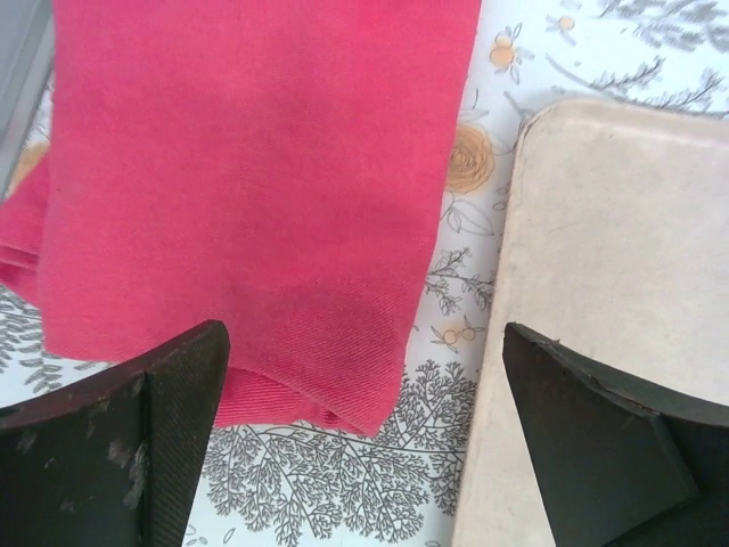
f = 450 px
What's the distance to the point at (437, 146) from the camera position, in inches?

~8.3 in

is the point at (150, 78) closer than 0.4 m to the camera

Yep

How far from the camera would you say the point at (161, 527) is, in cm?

~10.2 cm

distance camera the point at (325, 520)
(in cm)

~20.2 cm

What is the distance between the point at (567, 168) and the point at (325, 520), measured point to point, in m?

~0.209 m

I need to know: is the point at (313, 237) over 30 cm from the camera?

Nope

